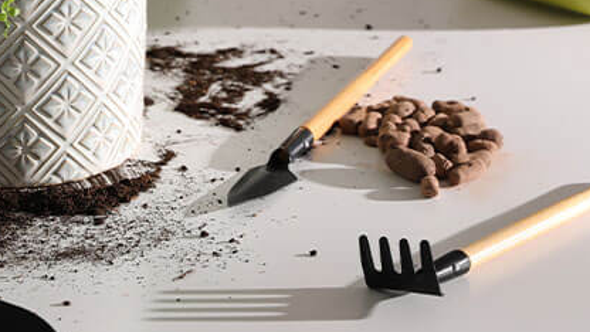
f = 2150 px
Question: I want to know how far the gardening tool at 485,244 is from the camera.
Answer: 102.7 cm.

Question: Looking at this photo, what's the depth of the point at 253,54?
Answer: 127.0 cm.

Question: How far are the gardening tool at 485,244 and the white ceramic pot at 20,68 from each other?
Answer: 23.9 cm.

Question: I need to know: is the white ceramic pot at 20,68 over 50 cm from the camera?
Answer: Yes.

